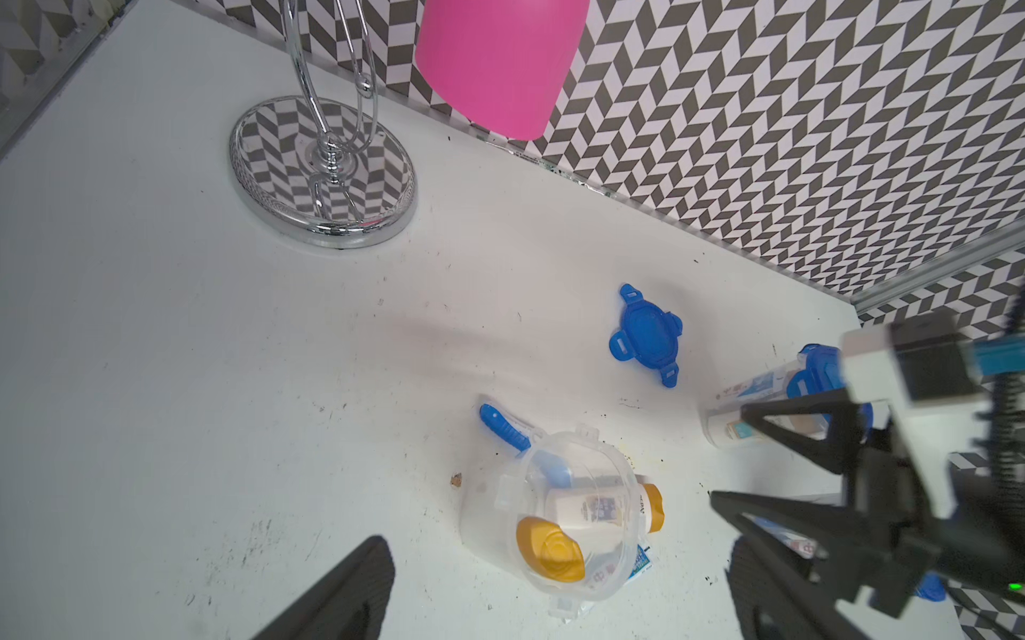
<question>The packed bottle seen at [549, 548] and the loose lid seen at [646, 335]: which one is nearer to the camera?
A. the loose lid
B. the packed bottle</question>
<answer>B. the packed bottle</answer>
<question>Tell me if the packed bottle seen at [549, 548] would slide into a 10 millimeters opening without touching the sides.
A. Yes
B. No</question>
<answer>B. No</answer>
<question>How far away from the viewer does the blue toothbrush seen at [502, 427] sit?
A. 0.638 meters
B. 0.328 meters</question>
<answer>B. 0.328 meters</answer>
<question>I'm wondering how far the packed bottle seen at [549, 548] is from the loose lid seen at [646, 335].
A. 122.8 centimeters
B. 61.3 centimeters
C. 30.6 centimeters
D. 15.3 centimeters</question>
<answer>C. 30.6 centimeters</answer>
